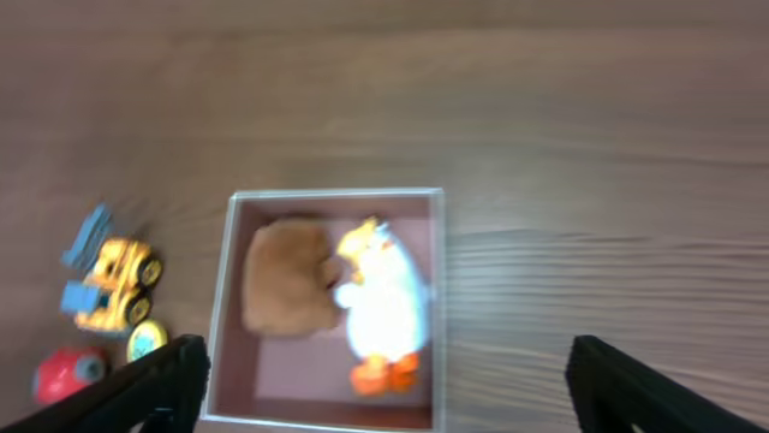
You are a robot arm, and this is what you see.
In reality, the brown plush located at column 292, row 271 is 93 mm wide.
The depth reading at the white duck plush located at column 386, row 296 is 330 mm.
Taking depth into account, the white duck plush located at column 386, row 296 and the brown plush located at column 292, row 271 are 85 mm apart.
